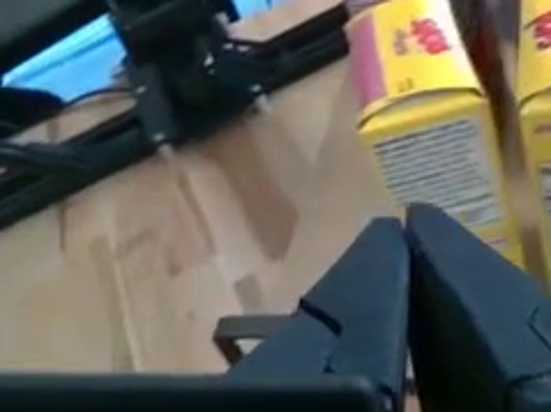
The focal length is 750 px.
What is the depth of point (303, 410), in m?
0.04
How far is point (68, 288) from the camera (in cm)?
63.3
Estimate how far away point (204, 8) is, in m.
0.70
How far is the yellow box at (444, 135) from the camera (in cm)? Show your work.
Real size ~ 3.8 cm
Edge pixels: (374, 155), (492, 123)
Size in pixels = sqrt((492 - 374)**2 + (155 - 123)**2) = 122 px
Distance from the camera = focal length * real size / size in pixels = 750 * 3.8 / 122 = 23.4 cm
